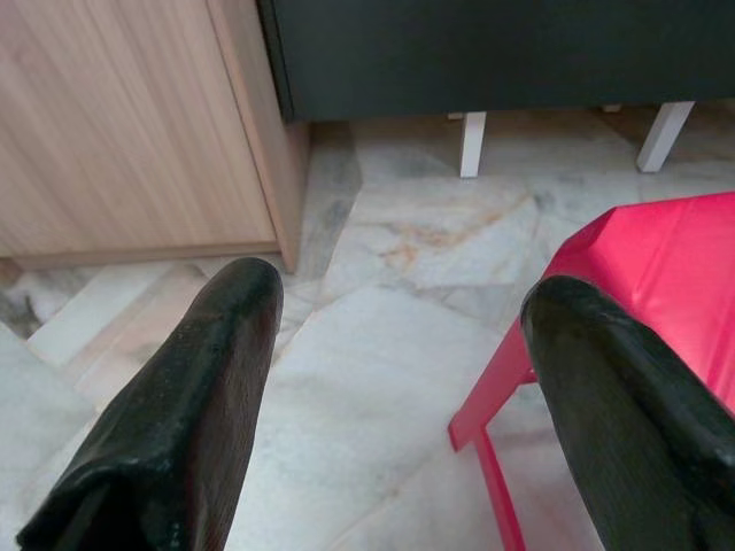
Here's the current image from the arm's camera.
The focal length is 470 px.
**Can you tell how far the spot at pixel (91, 243) is from the camera?**
32.2 in

**What's the depth of the spot at pixel (428, 444) in this frame?**
26.3 in

**does the spot at pixel (696, 163) sit closer to the lens than the spot at pixel (39, 377) does**
no

**Which is at less depth: the spot at pixel (404, 264) or the spot at pixel (337, 176)?**
the spot at pixel (404, 264)

**The spot at pixel (416, 192) — depth?**
40.5 in

